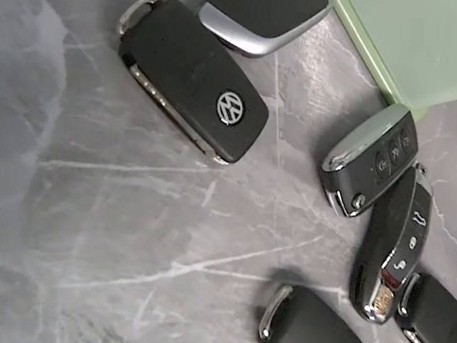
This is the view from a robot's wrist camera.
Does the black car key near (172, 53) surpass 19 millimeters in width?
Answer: Yes.
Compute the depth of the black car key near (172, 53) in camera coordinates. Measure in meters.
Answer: 0.179 meters.
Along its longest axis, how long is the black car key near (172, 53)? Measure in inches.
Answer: 2.7 inches.
